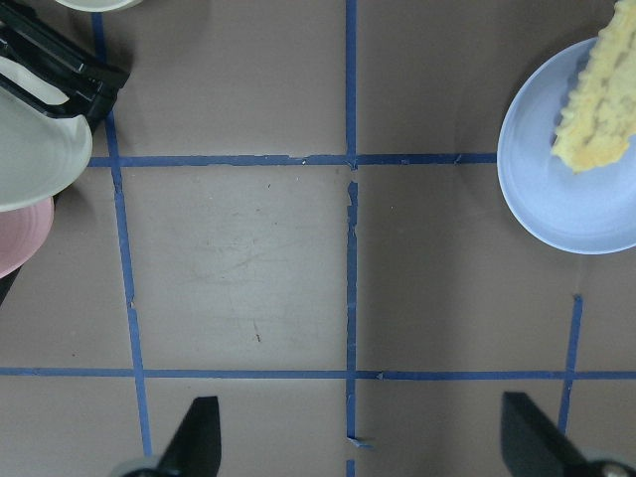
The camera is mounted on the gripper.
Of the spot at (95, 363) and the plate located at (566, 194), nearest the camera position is the plate located at (566, 194).
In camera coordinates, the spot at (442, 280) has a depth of 0.49m.
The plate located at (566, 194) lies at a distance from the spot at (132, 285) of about 0.47m.
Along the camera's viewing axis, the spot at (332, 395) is 0.53m out.
